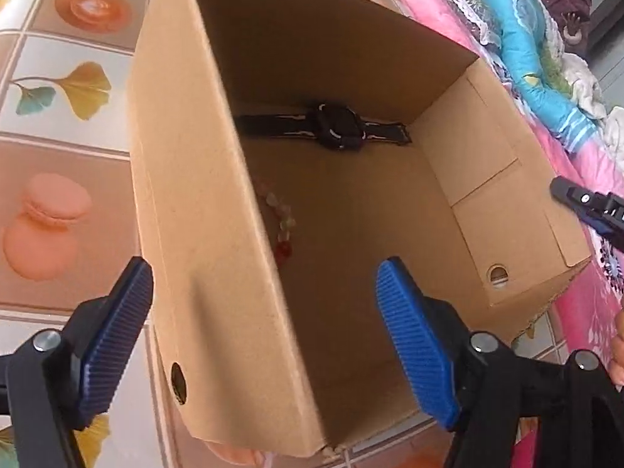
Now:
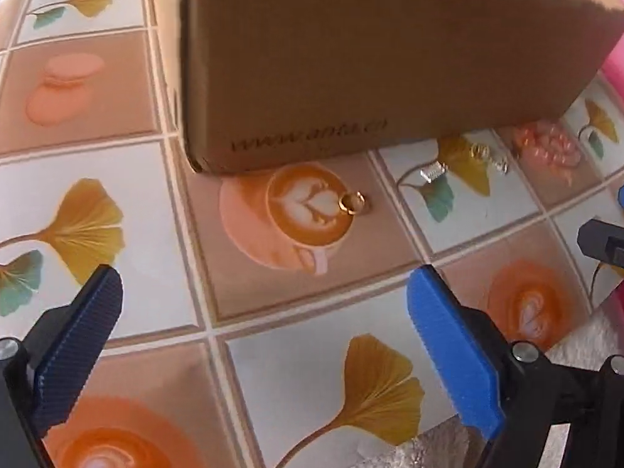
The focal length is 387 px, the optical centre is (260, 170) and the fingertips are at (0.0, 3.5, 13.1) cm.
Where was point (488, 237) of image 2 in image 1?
[394, 439]
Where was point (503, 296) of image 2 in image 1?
out of view
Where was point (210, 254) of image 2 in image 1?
[183, 451]
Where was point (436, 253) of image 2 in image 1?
[353, 454]
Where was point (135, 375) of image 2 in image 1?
out of view
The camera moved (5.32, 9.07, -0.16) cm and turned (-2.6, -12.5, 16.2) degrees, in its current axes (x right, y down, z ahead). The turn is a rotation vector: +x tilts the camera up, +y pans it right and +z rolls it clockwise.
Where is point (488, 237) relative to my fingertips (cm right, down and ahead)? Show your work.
Same point in image 1: (394, 439)
Lens distortion: too large to triangulate
Estimated depth ~ 17.2 cm
Right of the camera ~ 11.7 cm
Down from the camera ~ 3.5 cm
From the fingertips = (right, down, depth) - fingertips = (11.7, 3.5, 17.2) - (0.0, 3.5, 13.1) = (11.7, 0.0, 4.1) cm
Between the fingers? no
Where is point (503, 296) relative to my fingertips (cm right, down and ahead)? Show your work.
Same point in image 1: out of view, so can't triangulate
Estimated depth ~ 15.4 cm
Right of the camera ~ 11.8 cm
Down from the camera ~ 6.1 cm
From the fingertips = (right, down, depth) - fingertips = (11.8, 6.1, 15.4) - (0.0, 3.5, 13.1) = (11.8, 2.6, 2.3) cm
Between the fingers? no
